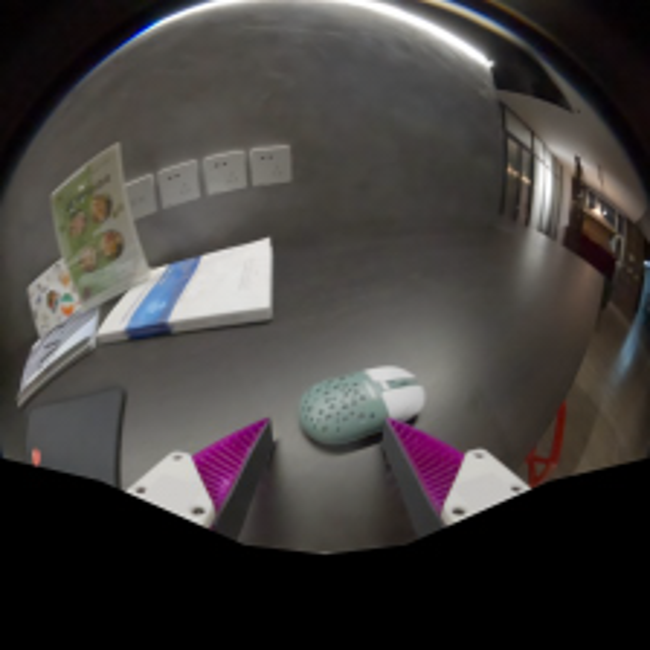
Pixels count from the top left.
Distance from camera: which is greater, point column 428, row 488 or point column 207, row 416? Point column 207, row 416.
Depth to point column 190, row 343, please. About 29 centimetres.
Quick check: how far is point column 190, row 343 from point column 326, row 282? About 23 centimetres.
